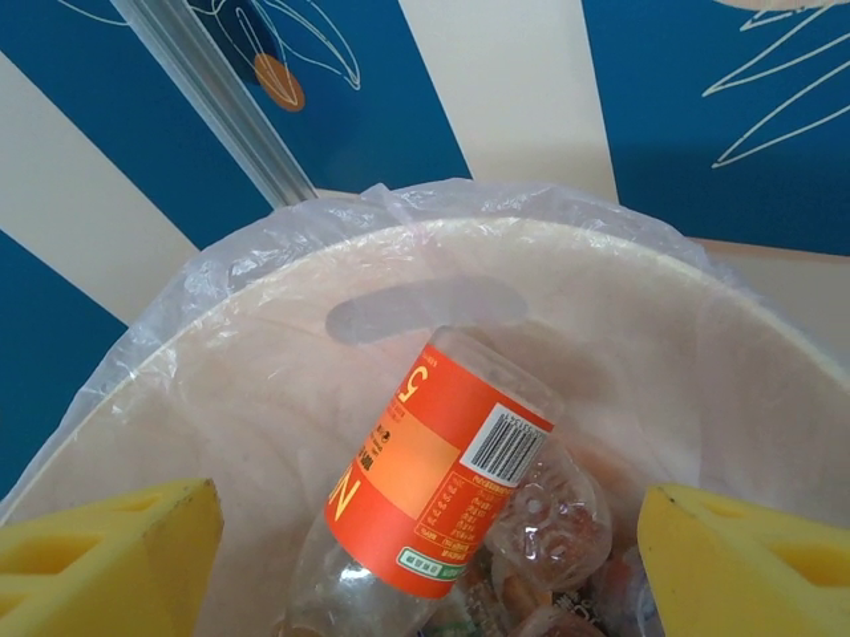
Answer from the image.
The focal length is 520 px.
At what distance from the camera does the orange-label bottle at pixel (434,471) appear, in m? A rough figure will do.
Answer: About 0.18m.
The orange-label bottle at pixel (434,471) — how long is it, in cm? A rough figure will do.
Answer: I'd put the orange-label bottle at pixel (434,471) at 8cm.
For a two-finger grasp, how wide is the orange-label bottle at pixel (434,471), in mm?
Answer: 54mm
